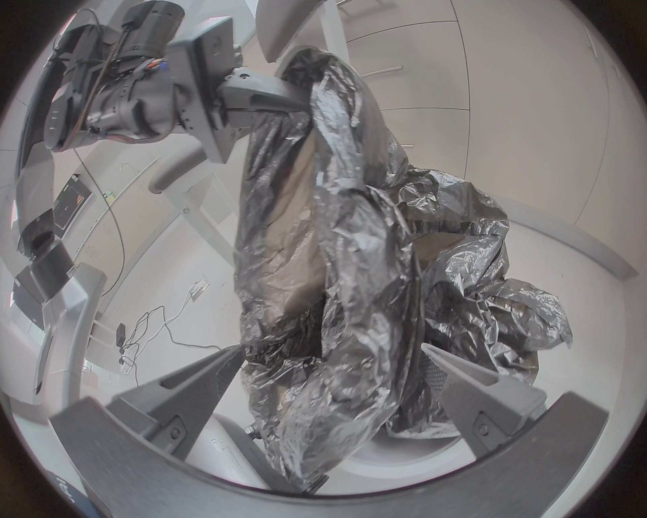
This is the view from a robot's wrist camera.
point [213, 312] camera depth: 59.8 cm
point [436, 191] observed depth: 11.3 cm
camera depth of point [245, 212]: 11.4 cm
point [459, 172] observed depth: 39.6 cm
